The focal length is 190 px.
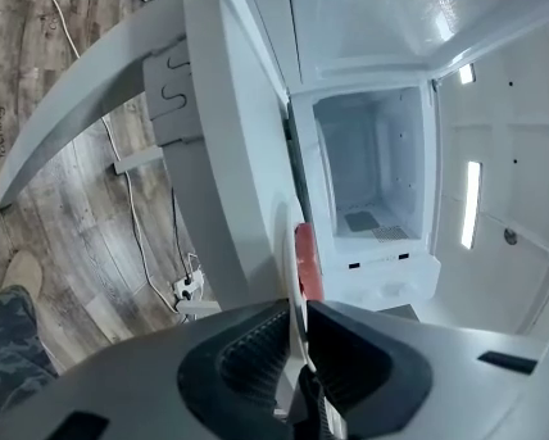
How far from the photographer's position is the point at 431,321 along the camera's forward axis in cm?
223.3

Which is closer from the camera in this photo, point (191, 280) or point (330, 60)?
point (330, 60)

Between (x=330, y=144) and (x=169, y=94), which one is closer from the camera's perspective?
(x=169, y=94)

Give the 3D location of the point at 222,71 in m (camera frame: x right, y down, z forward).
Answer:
(-0.027, -0.072, 0.079)

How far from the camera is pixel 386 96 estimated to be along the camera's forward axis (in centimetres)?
30.5

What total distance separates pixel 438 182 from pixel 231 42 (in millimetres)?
352

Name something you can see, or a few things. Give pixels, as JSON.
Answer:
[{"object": "red food", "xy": [307, 258]}]

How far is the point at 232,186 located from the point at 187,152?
0.160 ft

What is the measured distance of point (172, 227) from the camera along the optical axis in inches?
37.86

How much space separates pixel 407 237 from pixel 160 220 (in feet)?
3.258

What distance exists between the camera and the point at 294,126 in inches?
10.56

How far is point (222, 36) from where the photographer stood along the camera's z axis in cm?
7.2

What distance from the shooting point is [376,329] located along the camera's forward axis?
0.219ft

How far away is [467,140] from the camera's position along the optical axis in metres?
2.171

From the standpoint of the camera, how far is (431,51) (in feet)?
0.416

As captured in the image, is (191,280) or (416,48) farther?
(191,280)

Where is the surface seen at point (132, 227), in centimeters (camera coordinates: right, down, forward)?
(-60.6, 4.1, 74.9)

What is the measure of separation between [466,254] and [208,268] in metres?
3.945
